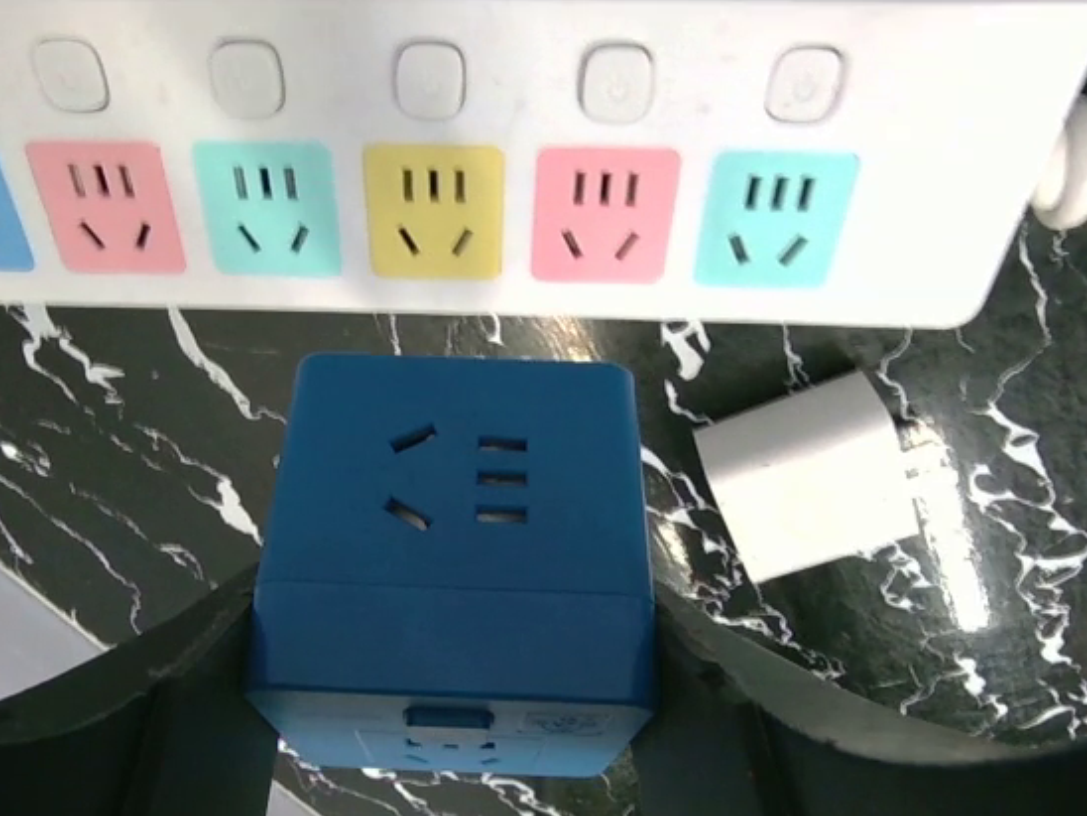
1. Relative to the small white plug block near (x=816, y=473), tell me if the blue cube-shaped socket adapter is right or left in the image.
Left.
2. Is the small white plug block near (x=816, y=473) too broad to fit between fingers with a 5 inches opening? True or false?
False.
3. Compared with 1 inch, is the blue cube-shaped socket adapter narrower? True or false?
False.
